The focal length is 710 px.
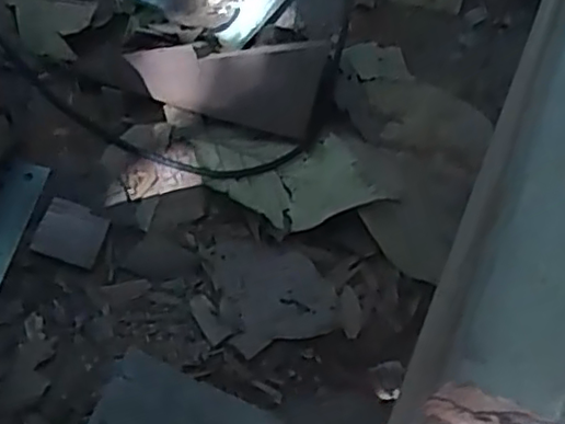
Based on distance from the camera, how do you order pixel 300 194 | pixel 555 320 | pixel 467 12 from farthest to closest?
pixel 467 12, pixel 300 194, pixel 555 320

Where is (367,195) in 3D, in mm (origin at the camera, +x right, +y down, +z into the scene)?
(75, -14, 642)

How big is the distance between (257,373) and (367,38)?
41.4cm

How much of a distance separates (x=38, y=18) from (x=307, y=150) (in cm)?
33.1

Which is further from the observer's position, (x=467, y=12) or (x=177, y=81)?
(x=467, y=12)

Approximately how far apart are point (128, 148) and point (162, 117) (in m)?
0.051

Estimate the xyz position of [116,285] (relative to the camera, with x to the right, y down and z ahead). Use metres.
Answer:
(-0.148, 0.065, 0.618)

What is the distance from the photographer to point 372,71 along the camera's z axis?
775 mm

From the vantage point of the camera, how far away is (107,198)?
0.655m

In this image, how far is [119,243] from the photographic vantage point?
2.097ft

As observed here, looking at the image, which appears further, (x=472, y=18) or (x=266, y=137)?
(x=472, y=18)

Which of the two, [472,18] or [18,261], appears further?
[472,18]

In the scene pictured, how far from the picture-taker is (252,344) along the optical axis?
0.587 m

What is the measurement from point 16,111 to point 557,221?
51.7 cm

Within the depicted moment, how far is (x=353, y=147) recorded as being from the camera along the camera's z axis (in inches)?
26.68

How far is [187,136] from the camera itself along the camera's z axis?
70.5 centimetres

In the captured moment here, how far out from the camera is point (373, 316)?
0.627m

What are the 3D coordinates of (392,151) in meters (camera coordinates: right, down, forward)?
(0.111, -0.061, 0.739)

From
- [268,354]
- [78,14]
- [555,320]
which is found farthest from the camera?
[78,14]

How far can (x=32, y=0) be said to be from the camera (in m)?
0.776

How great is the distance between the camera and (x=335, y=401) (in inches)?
23.45

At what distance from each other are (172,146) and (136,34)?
0.442ft

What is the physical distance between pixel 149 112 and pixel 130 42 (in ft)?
0.280
